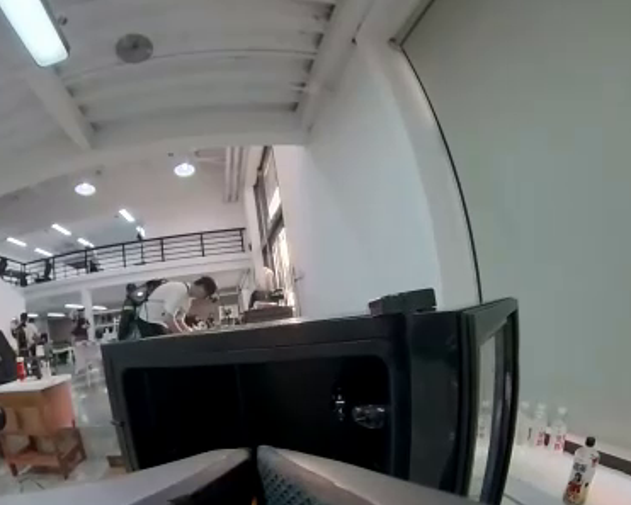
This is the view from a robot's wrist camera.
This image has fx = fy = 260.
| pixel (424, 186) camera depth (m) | 1.32 |
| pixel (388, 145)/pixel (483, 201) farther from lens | pixel (388, 145) |
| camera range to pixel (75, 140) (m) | 1.70 |
